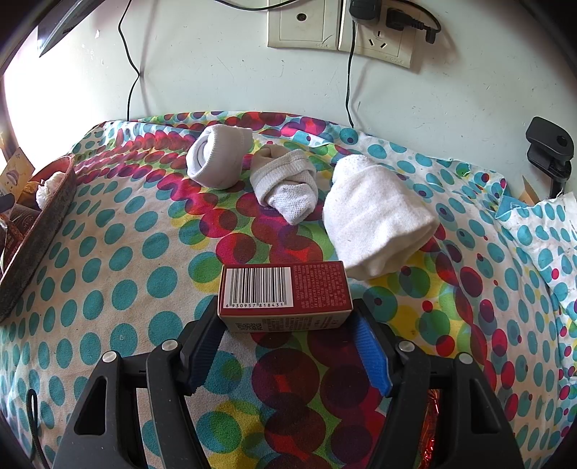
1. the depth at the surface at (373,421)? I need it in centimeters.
Around 8.3 cm
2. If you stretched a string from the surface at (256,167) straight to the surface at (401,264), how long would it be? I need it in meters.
Around 0.127 m
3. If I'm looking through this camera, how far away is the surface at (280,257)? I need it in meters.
Around 0.147 m
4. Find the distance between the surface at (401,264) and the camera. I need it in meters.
Around 0.133 m
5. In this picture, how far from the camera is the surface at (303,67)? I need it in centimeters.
Around 20.6 cm
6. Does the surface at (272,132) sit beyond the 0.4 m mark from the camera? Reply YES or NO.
NO
